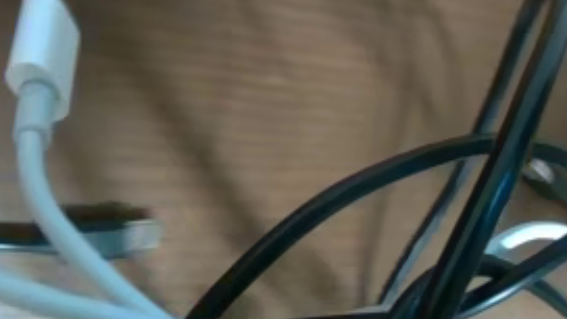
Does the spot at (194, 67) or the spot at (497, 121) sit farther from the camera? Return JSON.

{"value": "spot at (497, 121)"}

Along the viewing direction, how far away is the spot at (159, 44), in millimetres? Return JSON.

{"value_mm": 174}

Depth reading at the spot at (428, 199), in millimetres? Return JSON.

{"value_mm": 229}

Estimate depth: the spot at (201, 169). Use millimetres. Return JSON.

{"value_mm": 184}

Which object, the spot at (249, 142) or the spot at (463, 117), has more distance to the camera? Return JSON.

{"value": "spot at (463, 117)"}

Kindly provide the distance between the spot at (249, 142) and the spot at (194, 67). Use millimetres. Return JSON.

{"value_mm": 25}

